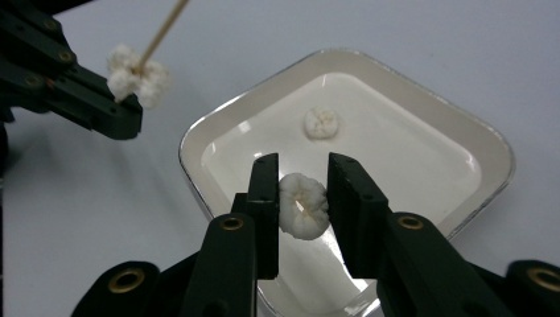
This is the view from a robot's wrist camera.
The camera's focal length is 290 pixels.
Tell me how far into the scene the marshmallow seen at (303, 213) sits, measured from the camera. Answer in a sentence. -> It's 88 mm away.
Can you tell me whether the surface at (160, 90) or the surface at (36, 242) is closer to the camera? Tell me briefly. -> The surface at (160, 90), by the look of it.
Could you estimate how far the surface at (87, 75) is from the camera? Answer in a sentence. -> It's roughly 147 mm from the lens.
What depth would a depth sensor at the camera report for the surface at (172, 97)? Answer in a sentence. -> The depth is 245 mm.
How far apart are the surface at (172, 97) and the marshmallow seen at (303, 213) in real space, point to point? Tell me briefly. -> approx 198 mm
